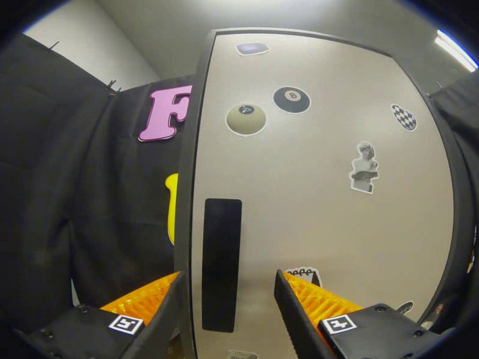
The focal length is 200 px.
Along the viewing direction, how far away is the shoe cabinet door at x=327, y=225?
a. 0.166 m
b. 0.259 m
a
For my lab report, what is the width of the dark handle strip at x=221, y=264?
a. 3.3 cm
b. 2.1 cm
a
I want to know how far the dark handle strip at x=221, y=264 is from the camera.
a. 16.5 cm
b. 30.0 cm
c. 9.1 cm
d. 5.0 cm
a
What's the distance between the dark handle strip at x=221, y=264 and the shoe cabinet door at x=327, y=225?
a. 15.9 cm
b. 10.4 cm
b
